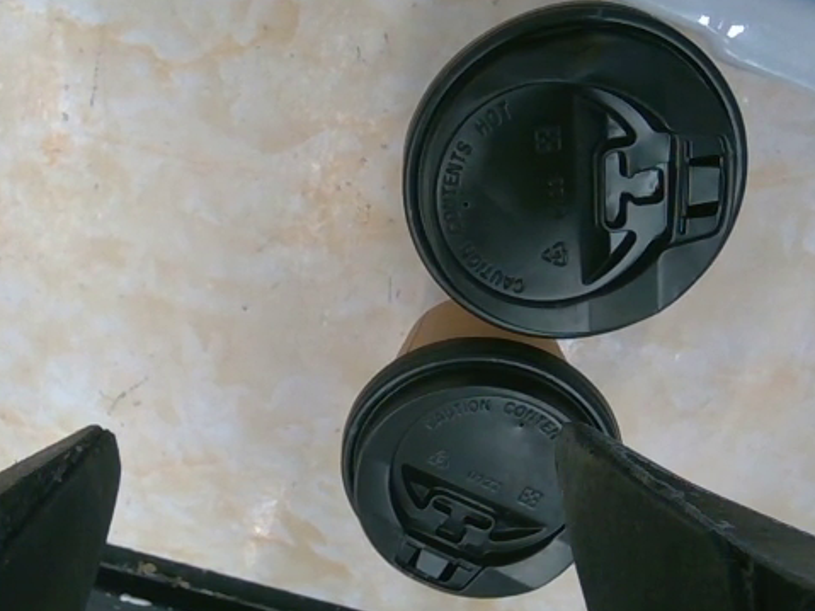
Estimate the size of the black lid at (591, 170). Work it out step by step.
Physical size ≈ 8.5 cm
Edges: (405, 170), (744, 170)
Size in pixels = 744 − 405 = 339 px
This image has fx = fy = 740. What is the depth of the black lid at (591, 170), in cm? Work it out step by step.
Distance from the camera = focal length × physical size ÷ size in pixels = 740 × 8.5 ÷ 339 = 18.6 cm
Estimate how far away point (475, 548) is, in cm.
24.0
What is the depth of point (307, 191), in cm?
30.2
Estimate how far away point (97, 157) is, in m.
0.310
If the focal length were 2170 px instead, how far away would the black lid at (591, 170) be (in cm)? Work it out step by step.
Distance from the camera = focal length × physical size ÷ size in pixels = 2170 × 8.5 ÷ 339 = 54.4 cm
